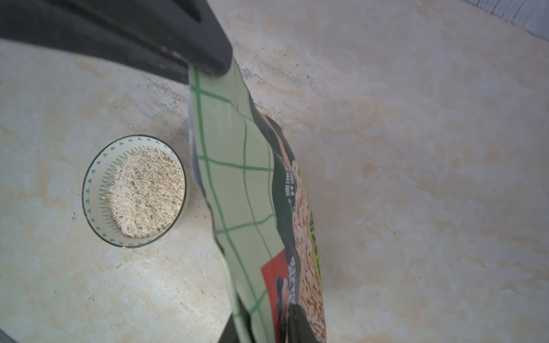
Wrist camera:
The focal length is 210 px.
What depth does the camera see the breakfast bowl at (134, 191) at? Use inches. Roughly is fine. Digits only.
9
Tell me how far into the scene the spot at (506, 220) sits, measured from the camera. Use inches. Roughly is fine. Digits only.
10
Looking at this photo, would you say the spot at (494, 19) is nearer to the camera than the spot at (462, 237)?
No.
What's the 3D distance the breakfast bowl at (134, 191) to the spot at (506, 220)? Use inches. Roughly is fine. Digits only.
18
